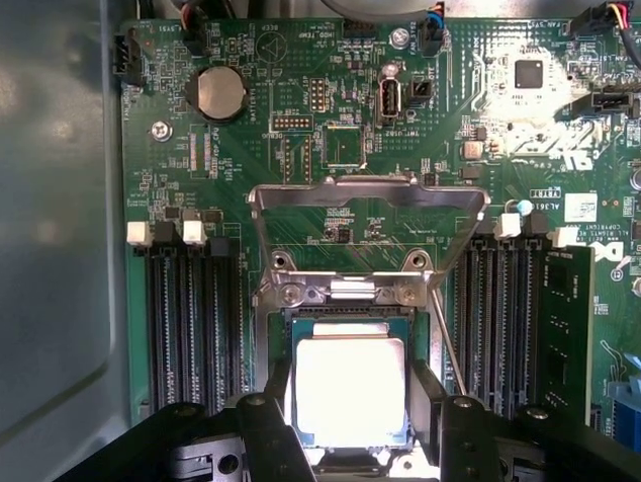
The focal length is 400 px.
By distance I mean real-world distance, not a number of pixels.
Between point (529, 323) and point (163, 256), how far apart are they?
0.483ft

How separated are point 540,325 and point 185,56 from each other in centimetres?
17.9

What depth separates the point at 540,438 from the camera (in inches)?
3.42

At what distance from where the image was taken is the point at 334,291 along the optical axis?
15.7 cm

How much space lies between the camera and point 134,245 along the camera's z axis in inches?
5.71

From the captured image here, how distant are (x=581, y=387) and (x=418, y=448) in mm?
66

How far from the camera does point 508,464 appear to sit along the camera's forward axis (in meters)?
0.089

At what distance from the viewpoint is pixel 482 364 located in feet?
0.529

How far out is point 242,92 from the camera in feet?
0.510

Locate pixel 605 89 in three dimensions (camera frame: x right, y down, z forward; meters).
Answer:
(0.114, -0.061, 0.158)

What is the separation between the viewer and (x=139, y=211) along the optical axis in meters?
0.162

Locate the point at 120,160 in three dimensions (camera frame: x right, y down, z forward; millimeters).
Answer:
(-81, -33, 160)

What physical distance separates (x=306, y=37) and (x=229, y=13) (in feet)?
0.123

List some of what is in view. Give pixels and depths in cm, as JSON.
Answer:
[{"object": "cpu", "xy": [350, 388], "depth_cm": 15.7}, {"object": "module", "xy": [563, 332], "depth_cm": 14.3}, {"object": "dark socket", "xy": [350, 313], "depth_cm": 15.8}, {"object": "thin socket lever", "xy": [454, 363], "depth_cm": 14.8}]

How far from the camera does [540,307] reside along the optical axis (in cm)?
15.8
